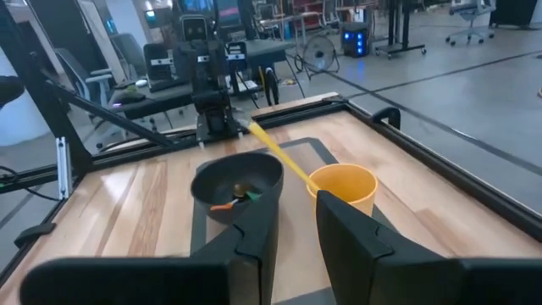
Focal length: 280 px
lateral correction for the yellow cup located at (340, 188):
right
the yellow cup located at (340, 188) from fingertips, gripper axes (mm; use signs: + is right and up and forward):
79, -115, 231
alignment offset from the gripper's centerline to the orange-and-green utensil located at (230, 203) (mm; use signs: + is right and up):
-67, -134
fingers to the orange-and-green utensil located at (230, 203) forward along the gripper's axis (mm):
223
